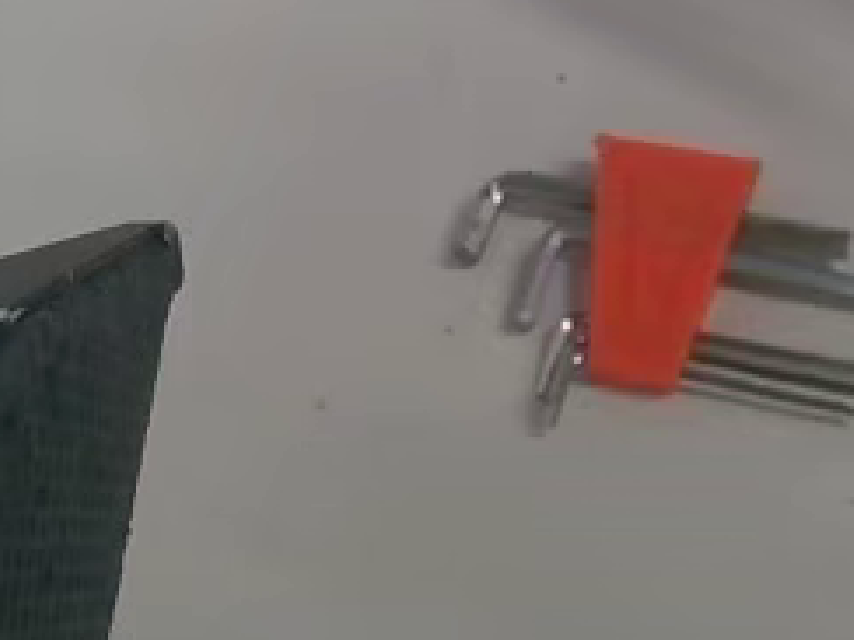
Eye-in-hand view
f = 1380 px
the red-orange plastic holder block grip opening:
2.1 cm
